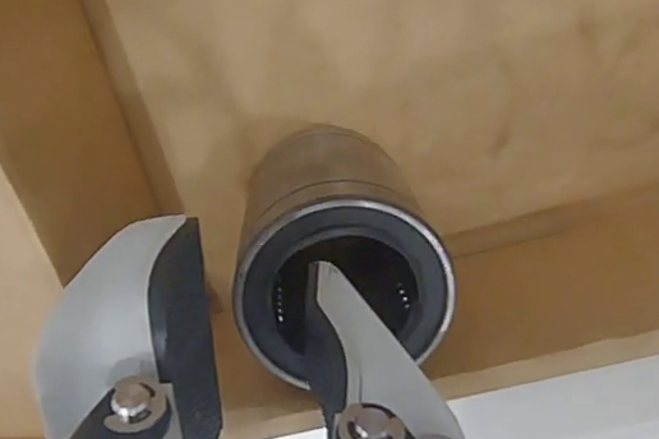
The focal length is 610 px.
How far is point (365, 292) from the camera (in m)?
0.149
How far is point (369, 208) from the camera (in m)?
0.130
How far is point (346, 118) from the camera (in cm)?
19.2
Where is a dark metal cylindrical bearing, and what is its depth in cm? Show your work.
Pixel: (325, 195)
Edge pixels: (236, 272), (431, 229)
Size in pixels = √((431 − 236)² + (272 − 229)²) = 200 px
Physical size ≈ 4.3 cm
Depth = focal length × physical size ÷ size in pixels = 610 × 4.3 ÷ 200 = 13.1 cm
